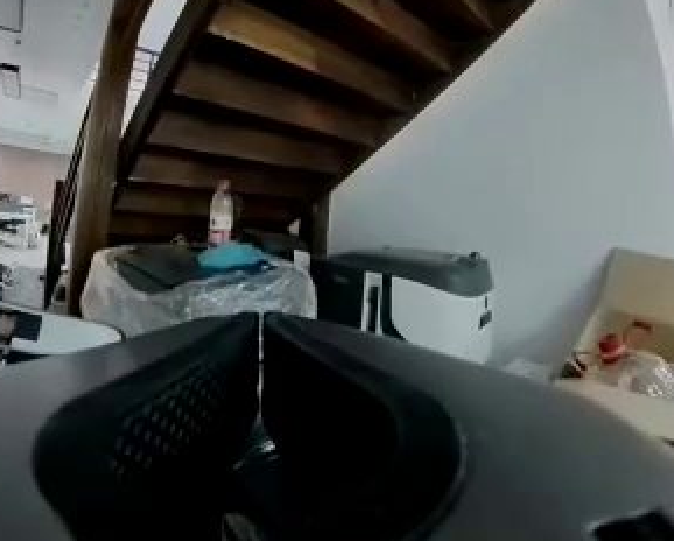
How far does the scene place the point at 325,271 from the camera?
4.966ft

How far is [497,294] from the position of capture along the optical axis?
63.94 inches

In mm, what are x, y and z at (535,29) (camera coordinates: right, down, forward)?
(928, -959, 1244)

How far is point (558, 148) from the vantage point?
1.346 meters

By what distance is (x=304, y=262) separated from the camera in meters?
1.896

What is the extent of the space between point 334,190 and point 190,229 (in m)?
0.908

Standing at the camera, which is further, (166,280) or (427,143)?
(427,143)

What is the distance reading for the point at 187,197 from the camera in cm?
175.8

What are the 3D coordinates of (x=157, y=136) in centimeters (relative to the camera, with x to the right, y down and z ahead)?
(-71.3, -50.4, 121.0)

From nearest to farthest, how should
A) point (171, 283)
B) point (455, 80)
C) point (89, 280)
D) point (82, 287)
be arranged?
point (171, 283)
point (89, 280)
point (82, 287)
point (455, 80)

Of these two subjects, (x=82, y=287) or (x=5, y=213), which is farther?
(x=5, y=213)

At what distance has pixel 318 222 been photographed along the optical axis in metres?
2.272

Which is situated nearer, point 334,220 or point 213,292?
point 213,292

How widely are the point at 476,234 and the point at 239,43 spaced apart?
131.4 centimetres

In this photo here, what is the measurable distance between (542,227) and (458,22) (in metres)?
0.937

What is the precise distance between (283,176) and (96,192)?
1034mm

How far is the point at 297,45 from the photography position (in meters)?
1.068

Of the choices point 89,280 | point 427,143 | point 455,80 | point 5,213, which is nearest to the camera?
point 89,280

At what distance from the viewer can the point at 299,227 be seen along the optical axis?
237.4 centimetres

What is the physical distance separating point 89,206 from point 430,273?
1406 mm

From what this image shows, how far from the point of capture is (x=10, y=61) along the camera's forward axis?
7.663 ft

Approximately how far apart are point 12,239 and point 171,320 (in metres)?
5.972

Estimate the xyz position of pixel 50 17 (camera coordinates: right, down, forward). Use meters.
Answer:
(-2.217, -1.820, 1.664)
